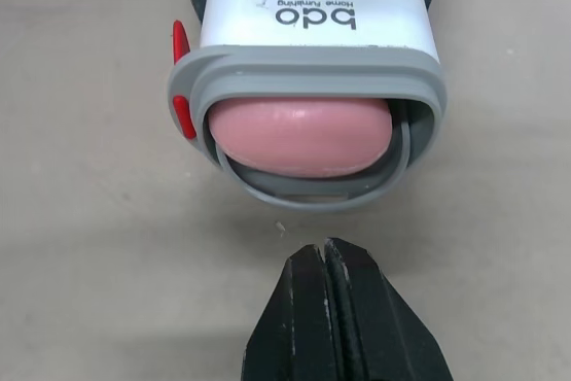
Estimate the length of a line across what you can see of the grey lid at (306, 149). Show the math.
Real size ≈ 4.3 cm
Edge pixels: (306, 209), (308, 47)
Size in pixels = √((308 − 306)² + (209 − 47)²) = 162 px
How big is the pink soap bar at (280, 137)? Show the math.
Real size ≈ 4.3 cm
Edge pixels: (214, 137), (390, 137)
Size in pixels = 390 − 214 = 176 px
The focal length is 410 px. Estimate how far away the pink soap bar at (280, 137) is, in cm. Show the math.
Distance from the camera = focal length × real size / size in pixels = 410 × 4.3 / 176 = 10.0 cm
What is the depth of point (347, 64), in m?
0.093
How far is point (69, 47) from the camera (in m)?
0.164
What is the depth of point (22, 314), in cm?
12.8
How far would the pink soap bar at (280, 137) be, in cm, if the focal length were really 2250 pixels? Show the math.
Distance from the camera = focal length × real size / size in pixels = 2250 × 4.3 / 176 = 55.0 cm
